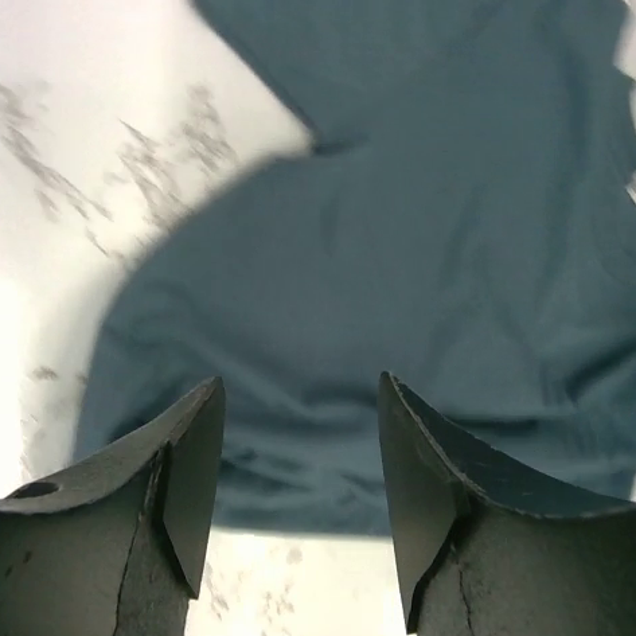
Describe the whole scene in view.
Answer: A dark blue-grey piece of fabric, which looks like a garment, lies spread out on a pale surface with grey-brown markings. The fabric has several wrinkles, especially toward its lower part. Two dark gripper fingers reach in from the bottom corners.
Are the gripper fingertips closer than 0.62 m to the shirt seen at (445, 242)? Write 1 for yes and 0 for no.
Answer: 1
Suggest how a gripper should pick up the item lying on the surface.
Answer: Pinch a raised fold and lift gently.
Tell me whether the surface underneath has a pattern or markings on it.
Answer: Yes, it has markings.
